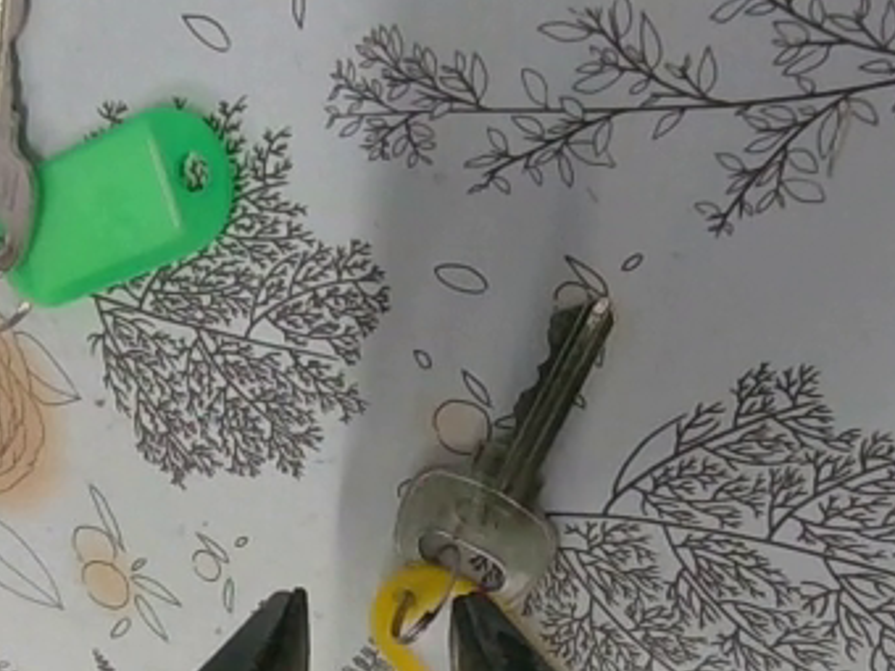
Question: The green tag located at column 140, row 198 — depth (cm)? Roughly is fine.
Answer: Around 16 cm

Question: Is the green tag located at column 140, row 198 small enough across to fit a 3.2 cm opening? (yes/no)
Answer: Yes

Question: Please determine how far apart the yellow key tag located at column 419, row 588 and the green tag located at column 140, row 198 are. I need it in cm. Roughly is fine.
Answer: Around 7 cm

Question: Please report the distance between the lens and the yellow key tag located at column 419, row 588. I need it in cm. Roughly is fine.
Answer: Around 17 cm

